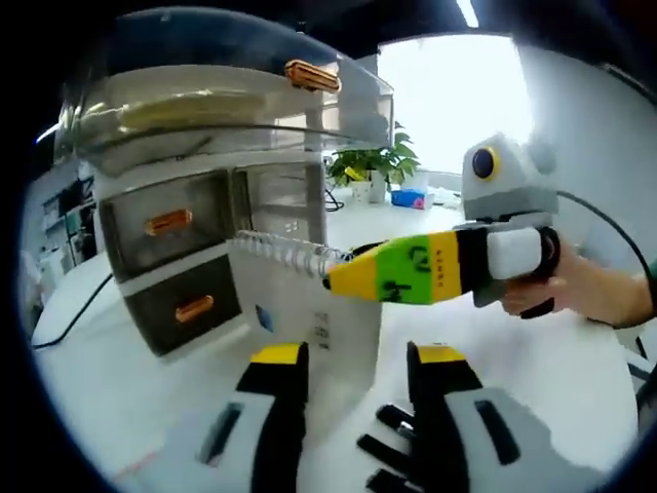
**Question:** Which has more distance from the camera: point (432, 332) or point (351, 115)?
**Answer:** The more distant is point (432, 332).

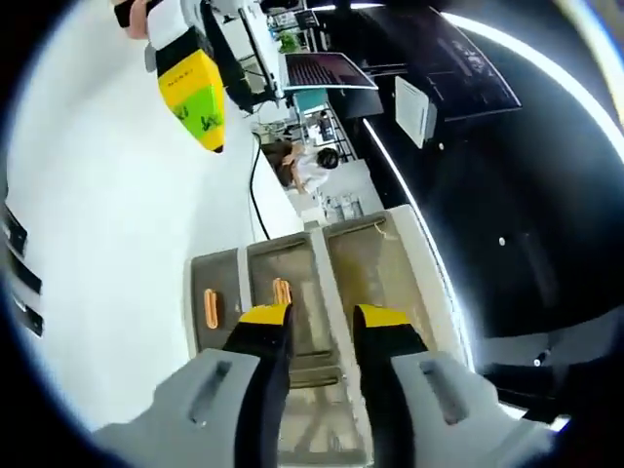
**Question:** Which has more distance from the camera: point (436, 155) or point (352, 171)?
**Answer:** The more distant is point (352, 171).

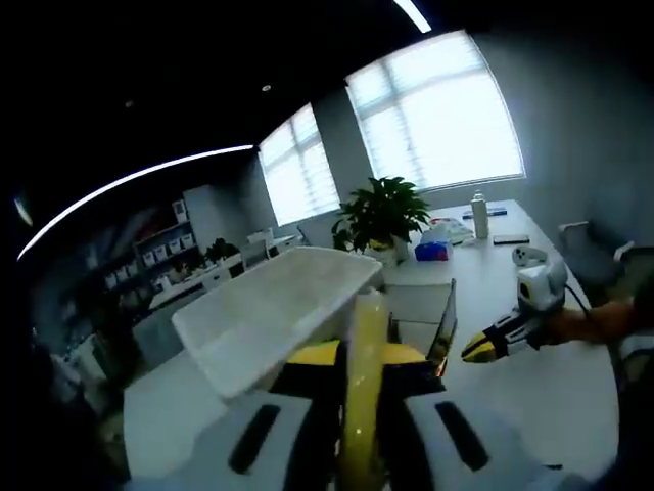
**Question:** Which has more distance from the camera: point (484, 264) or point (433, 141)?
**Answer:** The more distant is point (433, 141).

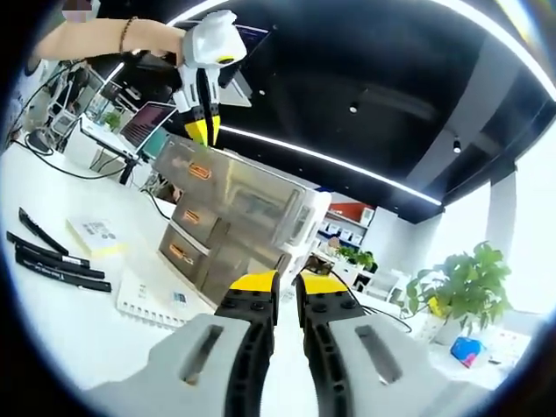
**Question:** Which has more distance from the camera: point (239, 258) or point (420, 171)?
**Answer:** The more distant is point (420, 171).

